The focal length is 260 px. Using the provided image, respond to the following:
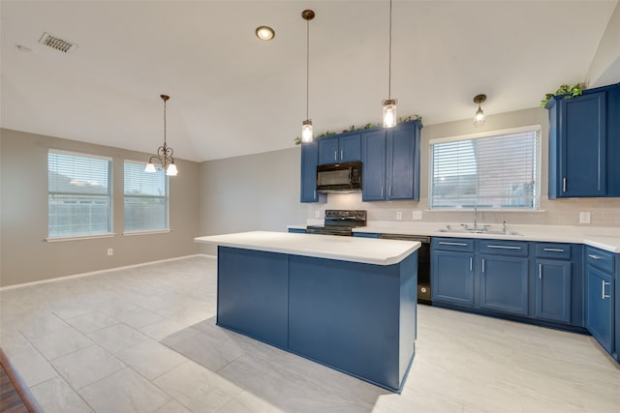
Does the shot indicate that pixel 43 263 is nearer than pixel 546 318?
No

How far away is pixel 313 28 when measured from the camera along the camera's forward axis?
256 centimetres

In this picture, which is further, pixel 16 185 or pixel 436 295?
pixel 16 185

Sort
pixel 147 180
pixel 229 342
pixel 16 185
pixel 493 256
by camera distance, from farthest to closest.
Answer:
pixel 147 180
pixel 16 185
pixel 493 256
pixel 229 342

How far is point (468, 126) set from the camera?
352 cm

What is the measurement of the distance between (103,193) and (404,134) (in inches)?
212

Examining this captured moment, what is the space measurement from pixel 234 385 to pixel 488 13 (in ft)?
12.2

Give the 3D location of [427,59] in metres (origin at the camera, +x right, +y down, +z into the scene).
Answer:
(1.32, -1.66, 2.89)

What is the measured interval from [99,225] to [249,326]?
4.17m

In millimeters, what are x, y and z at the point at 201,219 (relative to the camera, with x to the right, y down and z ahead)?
(-2696, 314, 6418)

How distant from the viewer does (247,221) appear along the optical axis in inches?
223

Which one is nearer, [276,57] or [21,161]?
[276,57]

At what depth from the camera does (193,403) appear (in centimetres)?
160

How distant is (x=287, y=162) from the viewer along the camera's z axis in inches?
199

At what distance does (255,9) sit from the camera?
7.69 ft

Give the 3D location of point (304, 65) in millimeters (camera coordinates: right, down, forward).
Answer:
(-67, -1766, 3211)

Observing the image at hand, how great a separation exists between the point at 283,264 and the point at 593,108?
3487 millimetres

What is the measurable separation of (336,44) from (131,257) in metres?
5.31

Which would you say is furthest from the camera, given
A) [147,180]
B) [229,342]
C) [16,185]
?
[147,180]

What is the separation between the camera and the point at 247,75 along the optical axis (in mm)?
3422

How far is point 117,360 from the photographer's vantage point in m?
2.06

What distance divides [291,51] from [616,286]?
368cm

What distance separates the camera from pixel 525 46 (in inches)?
101
